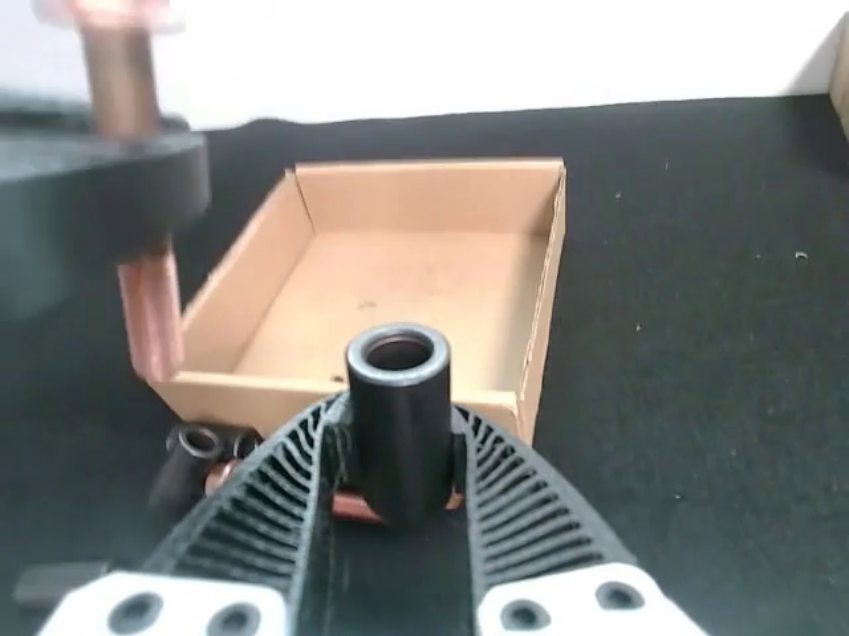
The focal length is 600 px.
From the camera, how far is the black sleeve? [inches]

roughly 4 inches

